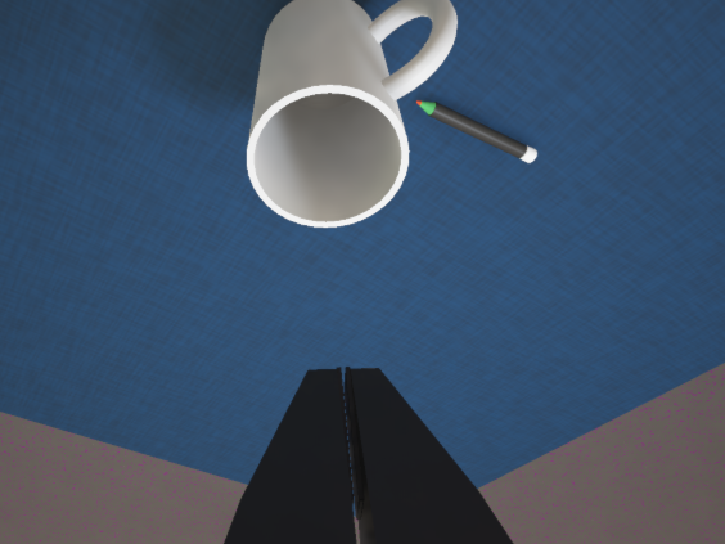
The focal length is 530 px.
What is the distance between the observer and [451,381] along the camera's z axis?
0.527 metres

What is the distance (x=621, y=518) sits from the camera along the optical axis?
7.968 ft

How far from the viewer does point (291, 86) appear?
20.2 centimetres

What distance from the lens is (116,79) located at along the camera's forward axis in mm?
298

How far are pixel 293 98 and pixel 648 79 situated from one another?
23.8 cm

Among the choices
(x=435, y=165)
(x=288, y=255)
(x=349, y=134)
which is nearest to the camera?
(x=349, y=134)

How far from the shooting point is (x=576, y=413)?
58.0 cm

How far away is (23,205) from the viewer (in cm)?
34.9

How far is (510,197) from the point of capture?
0.382 meters

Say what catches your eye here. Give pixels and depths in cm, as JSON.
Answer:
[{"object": "mug", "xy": [333, 134], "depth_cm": 29.7}, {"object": "pen", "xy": [478, 130], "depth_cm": 33.4}]

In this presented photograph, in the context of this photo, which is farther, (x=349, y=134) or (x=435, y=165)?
(x=435, y=165)

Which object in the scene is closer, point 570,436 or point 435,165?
point 435,165

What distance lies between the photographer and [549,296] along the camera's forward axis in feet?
1.491

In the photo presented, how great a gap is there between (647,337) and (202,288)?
388mm

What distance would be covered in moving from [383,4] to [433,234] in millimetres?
166

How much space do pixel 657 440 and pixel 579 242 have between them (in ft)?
6.146

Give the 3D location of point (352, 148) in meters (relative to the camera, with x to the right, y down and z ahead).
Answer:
(-0.006, -0.065, 0.279)

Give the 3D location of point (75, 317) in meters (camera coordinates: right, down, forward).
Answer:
(-0.244, 0.038, 0.428)
